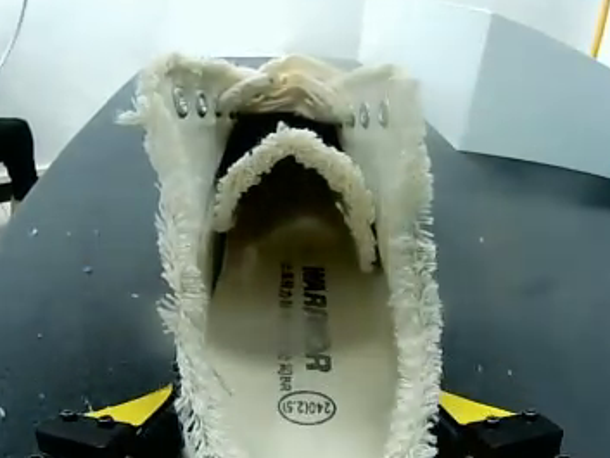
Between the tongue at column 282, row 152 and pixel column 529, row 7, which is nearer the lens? The tongue at column 282, row 152 sits closer.
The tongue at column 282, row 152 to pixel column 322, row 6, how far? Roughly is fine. Just about 147 cm.
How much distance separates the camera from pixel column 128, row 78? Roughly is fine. The camera is 138 cm from pixel column 128, row 78.
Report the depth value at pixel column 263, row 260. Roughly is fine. 14 cm, roughly.
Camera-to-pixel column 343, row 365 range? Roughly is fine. 11 cm or so.
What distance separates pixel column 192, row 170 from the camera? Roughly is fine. Estimated at 11 cm.
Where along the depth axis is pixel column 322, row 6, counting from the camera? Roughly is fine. Close to 128 cm.
